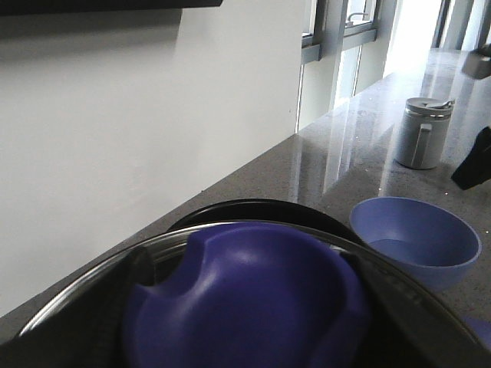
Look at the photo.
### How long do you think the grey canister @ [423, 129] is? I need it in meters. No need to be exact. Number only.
0.14

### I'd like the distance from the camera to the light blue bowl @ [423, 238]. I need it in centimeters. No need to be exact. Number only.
51

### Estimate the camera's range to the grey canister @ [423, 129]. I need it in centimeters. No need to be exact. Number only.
71

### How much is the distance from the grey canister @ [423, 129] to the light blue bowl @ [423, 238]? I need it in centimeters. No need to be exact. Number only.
27

